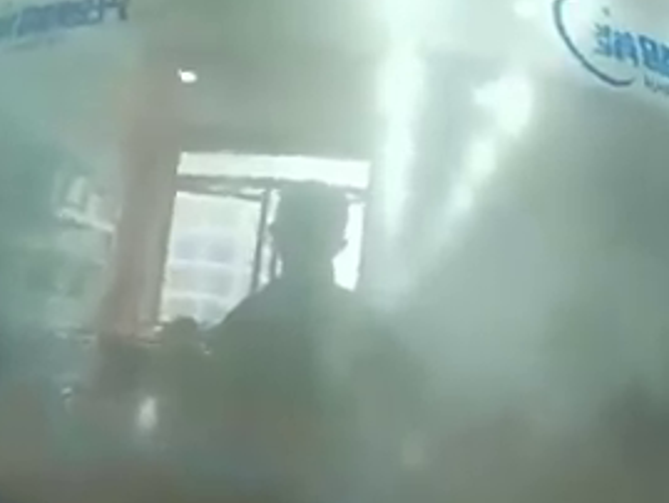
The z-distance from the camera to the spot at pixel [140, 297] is 0.426 m.
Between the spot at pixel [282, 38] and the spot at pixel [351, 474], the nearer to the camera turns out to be the spot at pixel [351, 474].
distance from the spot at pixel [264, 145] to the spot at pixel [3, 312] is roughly 0.295 m
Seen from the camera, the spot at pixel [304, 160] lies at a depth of 0.433 m.
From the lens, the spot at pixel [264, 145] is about 0.438 m away.
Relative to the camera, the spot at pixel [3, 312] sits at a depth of 0.437 m.
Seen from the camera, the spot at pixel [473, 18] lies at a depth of 0.445 m.
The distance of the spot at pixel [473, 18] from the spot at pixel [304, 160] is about 0.212 m.
